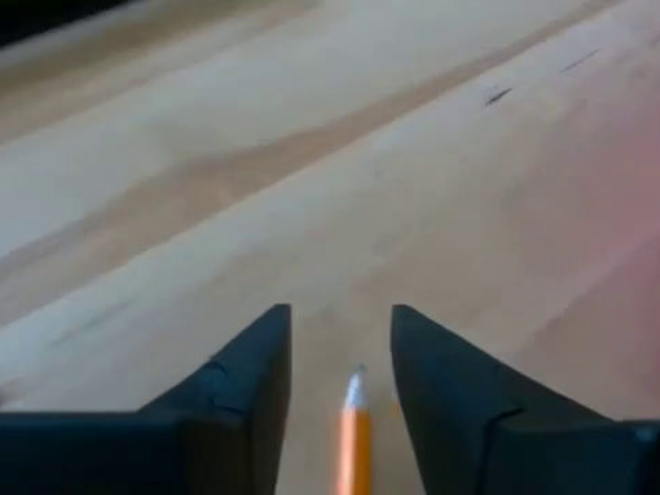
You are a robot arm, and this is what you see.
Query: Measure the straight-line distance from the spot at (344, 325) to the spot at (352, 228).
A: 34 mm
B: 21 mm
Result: A
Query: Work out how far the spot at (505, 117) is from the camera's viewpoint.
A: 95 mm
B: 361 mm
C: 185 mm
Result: C
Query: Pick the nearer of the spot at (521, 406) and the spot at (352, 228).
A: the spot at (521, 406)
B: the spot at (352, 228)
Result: A
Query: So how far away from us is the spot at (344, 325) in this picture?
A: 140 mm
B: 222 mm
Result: A
